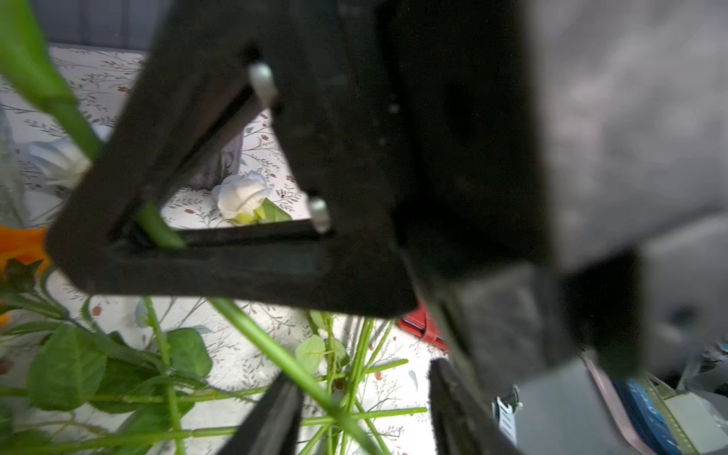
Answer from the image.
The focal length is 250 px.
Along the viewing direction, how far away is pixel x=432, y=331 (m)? 0.379
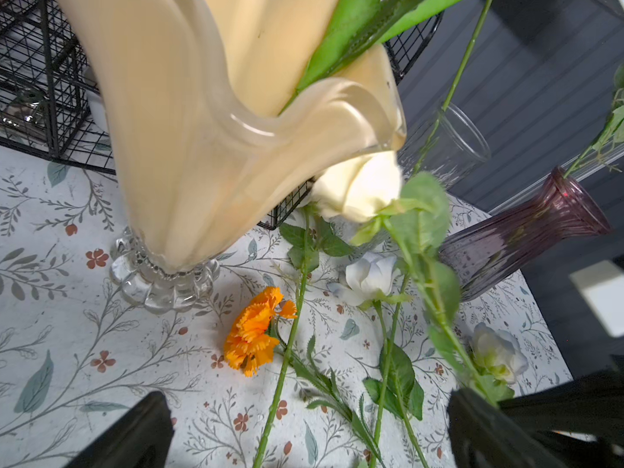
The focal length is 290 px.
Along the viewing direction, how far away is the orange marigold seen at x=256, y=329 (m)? 0.242
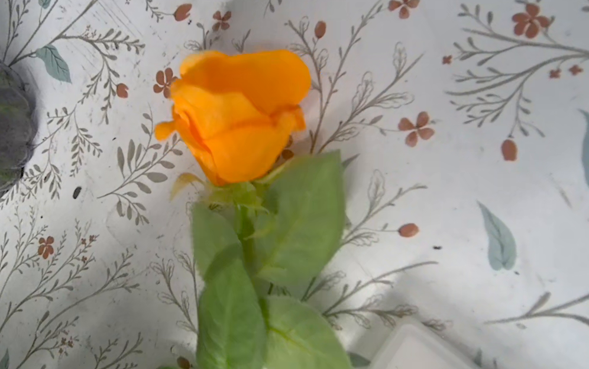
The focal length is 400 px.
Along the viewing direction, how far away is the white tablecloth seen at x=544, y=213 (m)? 0.180
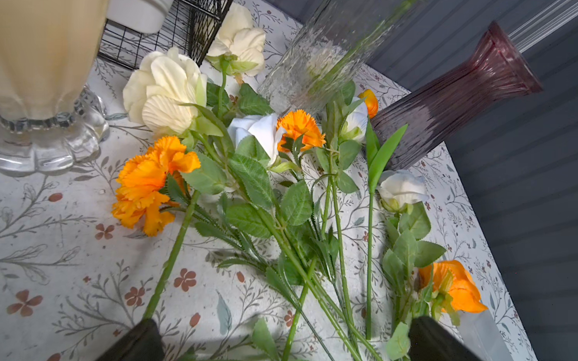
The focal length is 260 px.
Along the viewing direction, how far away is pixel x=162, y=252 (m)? 0.203
